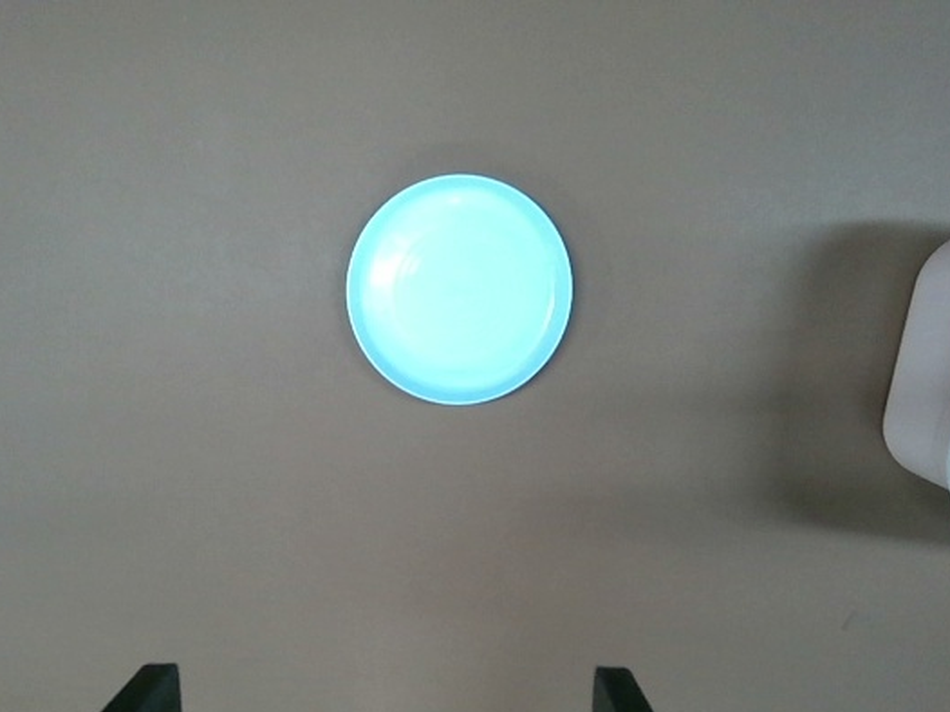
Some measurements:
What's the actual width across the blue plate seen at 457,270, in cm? It measures about 18.5 centimeters.
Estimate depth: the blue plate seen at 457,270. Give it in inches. The depth is 22.9 inches.
